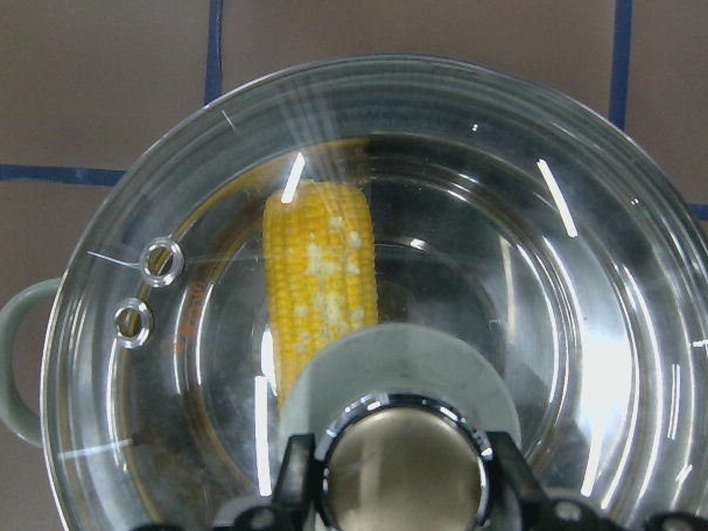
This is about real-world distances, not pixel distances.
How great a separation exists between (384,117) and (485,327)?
129mm

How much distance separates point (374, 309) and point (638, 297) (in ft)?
0.35

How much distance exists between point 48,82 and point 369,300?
0.801ft

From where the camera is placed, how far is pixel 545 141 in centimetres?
20.2

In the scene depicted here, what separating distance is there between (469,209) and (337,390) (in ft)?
0.41

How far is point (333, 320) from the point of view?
228mm

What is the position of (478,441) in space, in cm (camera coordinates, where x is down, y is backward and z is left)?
(4.4, -13.5, -3.1)

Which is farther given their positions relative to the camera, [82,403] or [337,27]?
[337,27]

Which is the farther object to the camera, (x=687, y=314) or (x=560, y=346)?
(x=560, y=346)

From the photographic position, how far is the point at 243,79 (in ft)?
1.06

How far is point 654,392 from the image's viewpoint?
0.700ft

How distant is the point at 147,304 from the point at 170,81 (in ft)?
0.55

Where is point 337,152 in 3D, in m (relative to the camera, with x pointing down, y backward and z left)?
(-0.045, -0.217, 0.007)

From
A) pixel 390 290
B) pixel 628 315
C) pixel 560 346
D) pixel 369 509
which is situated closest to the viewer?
pixel 369 509

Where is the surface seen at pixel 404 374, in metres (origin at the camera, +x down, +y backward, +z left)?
(0.031, -0.156, -0.014)

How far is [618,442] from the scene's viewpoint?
225mm

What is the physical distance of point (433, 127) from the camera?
0.682 feet

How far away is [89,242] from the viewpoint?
200mm

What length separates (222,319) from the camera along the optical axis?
9.72 inches

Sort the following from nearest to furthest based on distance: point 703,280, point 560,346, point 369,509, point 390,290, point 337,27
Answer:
1. point 369,509
2. point 703,280
3. point 560,346
4. point 390,290
5. point 337,27

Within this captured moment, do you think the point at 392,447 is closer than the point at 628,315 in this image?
Yes

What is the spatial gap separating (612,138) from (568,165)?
17mm

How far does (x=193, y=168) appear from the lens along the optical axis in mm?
203
